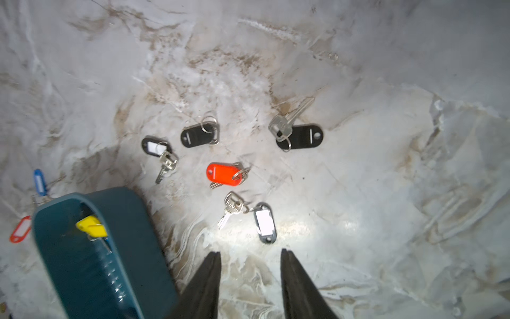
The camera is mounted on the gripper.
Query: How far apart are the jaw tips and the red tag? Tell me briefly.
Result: Something like 134 millimeters.
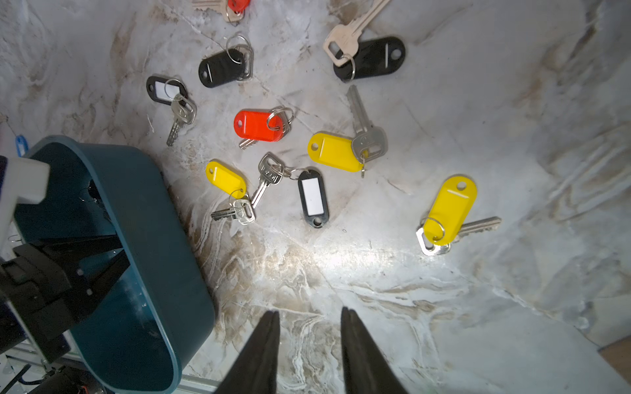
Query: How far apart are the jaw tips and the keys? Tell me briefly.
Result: Something like 148 millimeters.
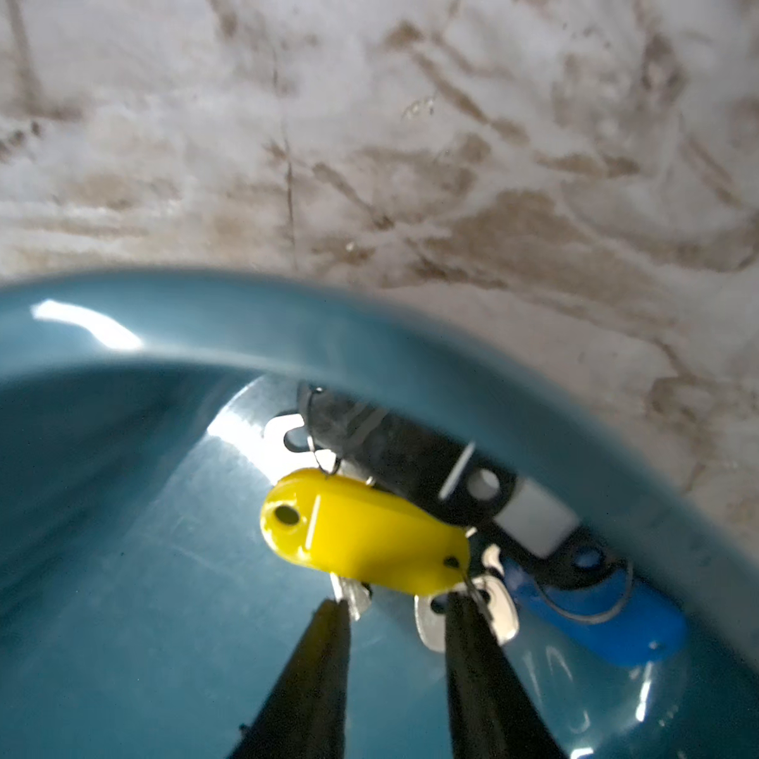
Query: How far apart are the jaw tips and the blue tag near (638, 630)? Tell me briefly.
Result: Something like 56 millimeters.
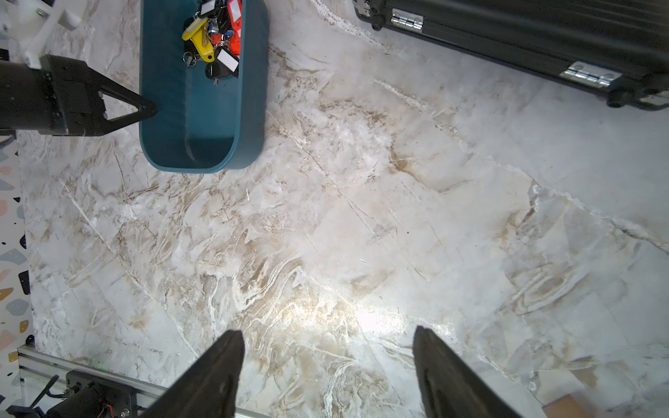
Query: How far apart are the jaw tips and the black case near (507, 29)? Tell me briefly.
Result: Something like 260 millimeters.
